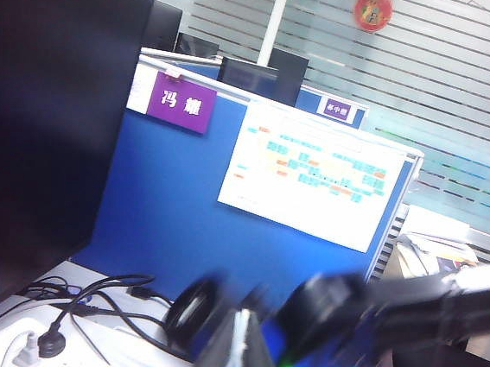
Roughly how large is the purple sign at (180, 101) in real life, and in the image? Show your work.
Physical span ≈ 10.7 cm
Endpoints: (152, 92), (211, 112)
Span in pixels = sqrt((211 - 152)^2 + (112 - 92)^2) = 62 px
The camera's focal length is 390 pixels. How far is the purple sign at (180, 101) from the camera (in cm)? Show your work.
Distance from the camera = focal length * physical span / span in pixels = 390 * 10.7 / 62 = 67.3 cm
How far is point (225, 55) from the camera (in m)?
1.68
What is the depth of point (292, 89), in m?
1.52
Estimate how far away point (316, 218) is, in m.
0.69
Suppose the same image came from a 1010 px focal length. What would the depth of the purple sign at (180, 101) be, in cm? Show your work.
Distance from the camera = focal length * physical span / span in pixels = 1010 * 10.7 / 62 = 174.3 cm
